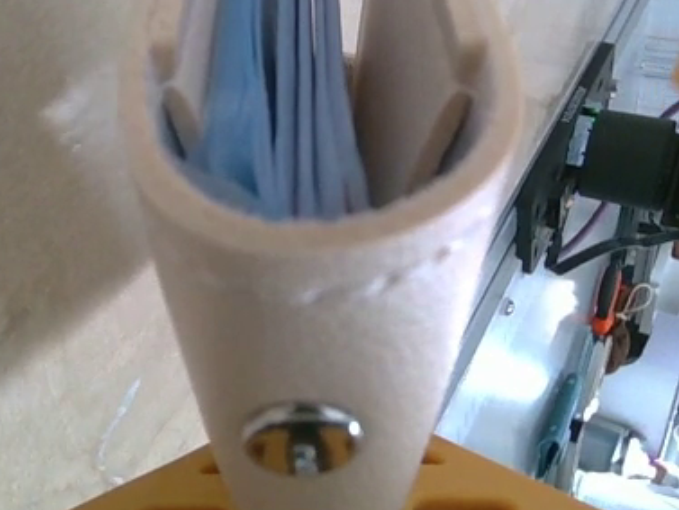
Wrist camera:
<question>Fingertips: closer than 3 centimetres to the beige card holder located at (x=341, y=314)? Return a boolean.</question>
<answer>false</answer>
